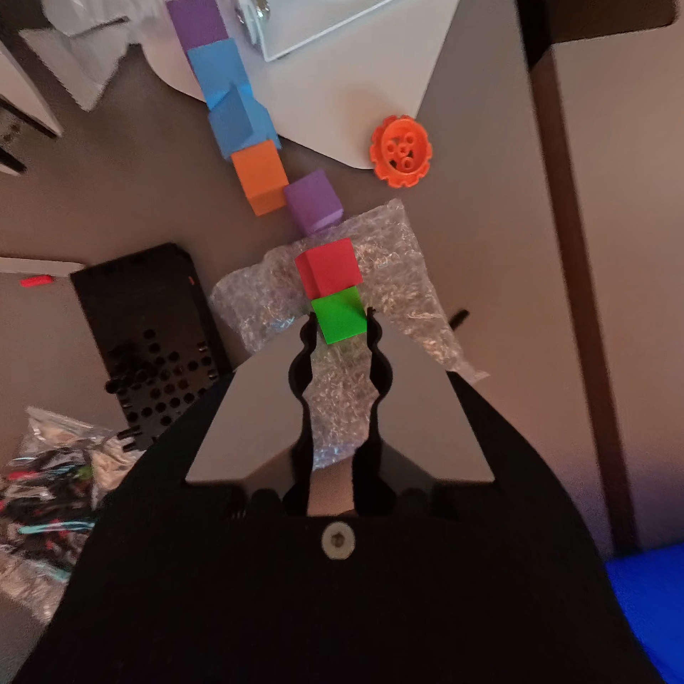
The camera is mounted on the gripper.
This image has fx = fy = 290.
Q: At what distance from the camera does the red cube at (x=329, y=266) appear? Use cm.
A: ~14.3 cm
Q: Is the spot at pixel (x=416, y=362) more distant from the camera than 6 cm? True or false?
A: true
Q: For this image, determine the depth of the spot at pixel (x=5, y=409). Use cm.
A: ~17.7 cm
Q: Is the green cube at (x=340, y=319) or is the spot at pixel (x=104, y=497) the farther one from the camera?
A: the spot at pixel (x=104, y=497)
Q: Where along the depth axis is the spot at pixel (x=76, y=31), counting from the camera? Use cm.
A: ~14.9 cm
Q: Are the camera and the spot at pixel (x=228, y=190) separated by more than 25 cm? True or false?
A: false
